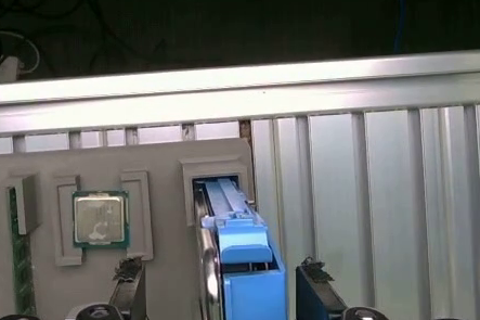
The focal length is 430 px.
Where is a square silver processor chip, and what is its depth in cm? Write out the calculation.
Location: (100, 217)
Opposite edges: (74, 219), (127, 219)
Apparent span = 127 - 74 = 53 px
True span ≈ 3.5 cm
Distance from the camera = focal length × true span / apparent span = 430 × 3.5 / 53 = 28.4 cm
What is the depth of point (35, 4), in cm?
111.6
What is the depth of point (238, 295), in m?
0.14
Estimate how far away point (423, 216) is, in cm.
29.9
